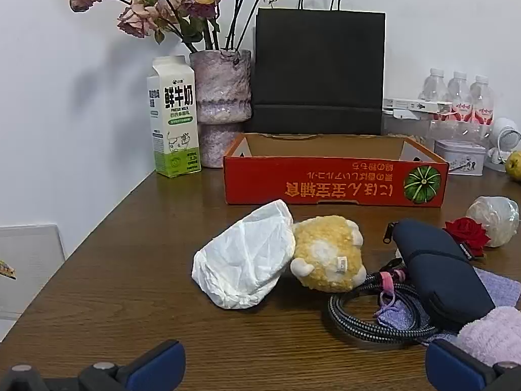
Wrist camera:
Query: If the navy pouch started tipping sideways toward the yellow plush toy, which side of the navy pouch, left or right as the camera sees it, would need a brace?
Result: left
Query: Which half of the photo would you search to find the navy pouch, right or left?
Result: right
